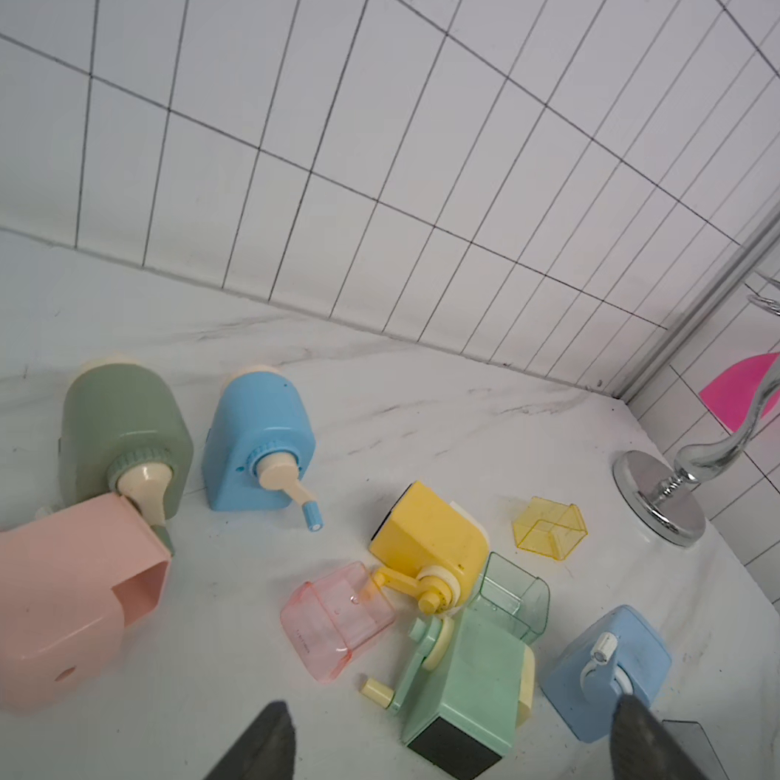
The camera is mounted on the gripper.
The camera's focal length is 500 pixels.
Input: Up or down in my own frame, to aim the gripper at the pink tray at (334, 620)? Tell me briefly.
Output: Move down.
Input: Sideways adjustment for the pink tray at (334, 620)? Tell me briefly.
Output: Roughly 2.4 inches left.
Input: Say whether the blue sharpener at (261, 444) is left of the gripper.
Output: yes
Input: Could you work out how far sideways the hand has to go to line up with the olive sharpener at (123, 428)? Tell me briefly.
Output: Best guess: 6.5 inches left.
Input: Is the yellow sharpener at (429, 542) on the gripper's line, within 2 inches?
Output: no
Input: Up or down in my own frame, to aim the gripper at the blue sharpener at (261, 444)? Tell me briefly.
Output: You'd move down.
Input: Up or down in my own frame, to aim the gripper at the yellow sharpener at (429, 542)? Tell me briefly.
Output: Go down.
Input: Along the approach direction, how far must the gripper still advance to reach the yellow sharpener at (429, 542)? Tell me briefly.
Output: Approximately 9.3 inches.
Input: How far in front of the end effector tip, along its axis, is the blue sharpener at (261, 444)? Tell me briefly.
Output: Still 8.7 inches.
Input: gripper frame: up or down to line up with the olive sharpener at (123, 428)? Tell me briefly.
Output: Move the gripper down.
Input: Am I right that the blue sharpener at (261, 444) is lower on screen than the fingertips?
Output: No.
